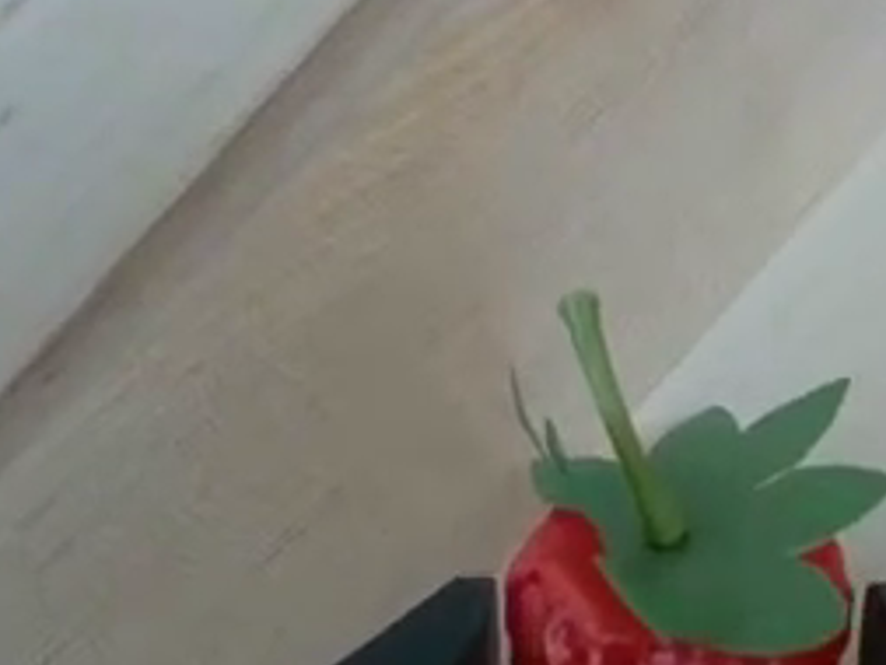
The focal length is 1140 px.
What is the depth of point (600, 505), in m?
0.11
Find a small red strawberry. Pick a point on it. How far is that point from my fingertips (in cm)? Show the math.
Where the fingertips would meet: at (685, 629), depth ≈ 11.0 cm
Small red strawberry: at (677, 607), depth ≈ 9.8 cm
Ahead = object depth − fingertip depth = 9.8 − 11.0 = -1.2 cm
Right of the fingertips ≈ -0.2 cm
Down from the fingertips ≈ -0.4 cm
Total distance = √(ahead² + right² + down²) = √((-1.2)² + (-0.2)² + (-0.4)²) = 1.3 cm
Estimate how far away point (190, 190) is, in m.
0.12
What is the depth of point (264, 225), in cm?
11.9
